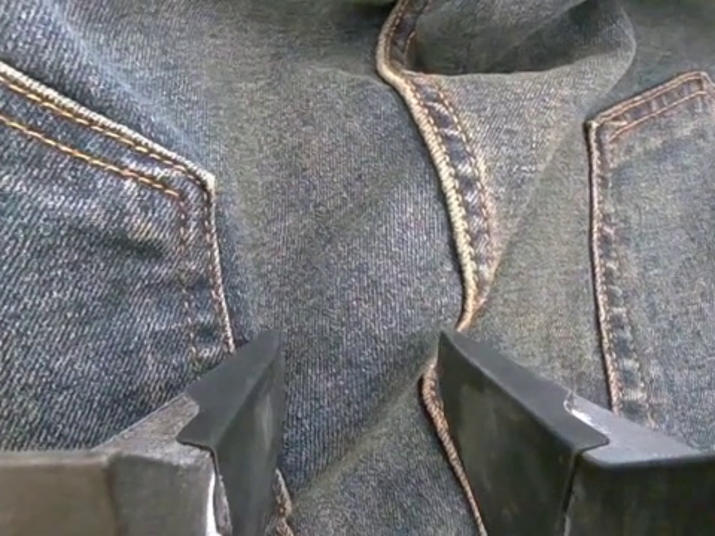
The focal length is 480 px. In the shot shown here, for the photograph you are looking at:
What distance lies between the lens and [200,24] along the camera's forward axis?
12.4 centimetres

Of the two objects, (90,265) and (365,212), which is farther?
(365,212)

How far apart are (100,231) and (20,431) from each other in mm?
40

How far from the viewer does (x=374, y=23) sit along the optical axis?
14.5 centimetres

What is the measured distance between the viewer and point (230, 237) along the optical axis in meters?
0.11

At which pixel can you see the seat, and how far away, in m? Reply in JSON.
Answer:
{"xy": [349, 389], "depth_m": 0.115}

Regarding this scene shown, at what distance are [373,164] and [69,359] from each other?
8.6cm

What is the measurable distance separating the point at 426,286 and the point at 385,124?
0.05 meters

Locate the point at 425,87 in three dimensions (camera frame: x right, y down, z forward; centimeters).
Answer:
(1.9, -5.2, 14.2)

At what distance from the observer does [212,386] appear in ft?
0.25

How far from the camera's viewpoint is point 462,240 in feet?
0.43

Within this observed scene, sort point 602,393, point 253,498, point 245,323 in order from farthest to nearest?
1. point 602,393
2. point 245,323
3. point 253,498

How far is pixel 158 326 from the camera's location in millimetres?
96

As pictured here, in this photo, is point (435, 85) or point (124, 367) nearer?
point (124, 367)

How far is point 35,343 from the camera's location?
0.09 metres

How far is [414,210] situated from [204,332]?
0.206ft

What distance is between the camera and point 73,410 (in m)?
0.09

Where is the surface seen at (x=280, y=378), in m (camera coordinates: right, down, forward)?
(-0.016, 0.022, 0.095)
